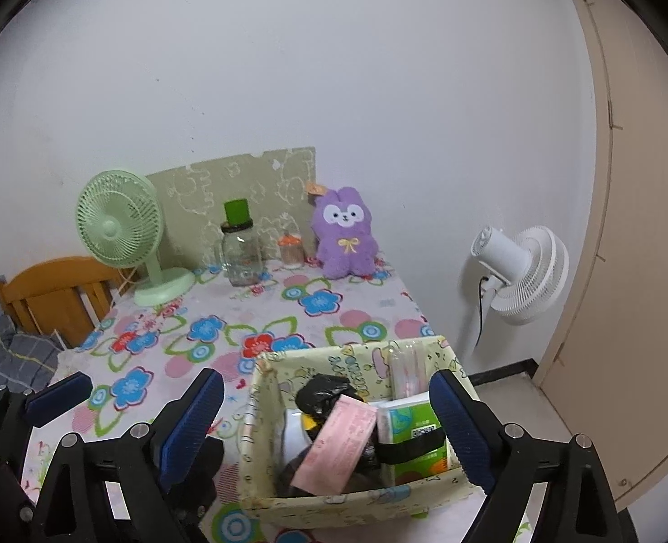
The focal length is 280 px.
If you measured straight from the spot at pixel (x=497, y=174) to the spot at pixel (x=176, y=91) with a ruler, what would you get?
Approx. 90.1 cm.
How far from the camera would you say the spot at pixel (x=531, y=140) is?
Approx. 65.0 cm.
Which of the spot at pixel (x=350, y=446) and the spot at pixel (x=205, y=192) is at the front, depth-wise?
The spot at pixel (x=350, y=446).
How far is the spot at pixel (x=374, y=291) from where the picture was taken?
Approx. 55.3 cm.
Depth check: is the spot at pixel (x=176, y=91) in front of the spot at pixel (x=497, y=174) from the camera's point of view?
Yes.
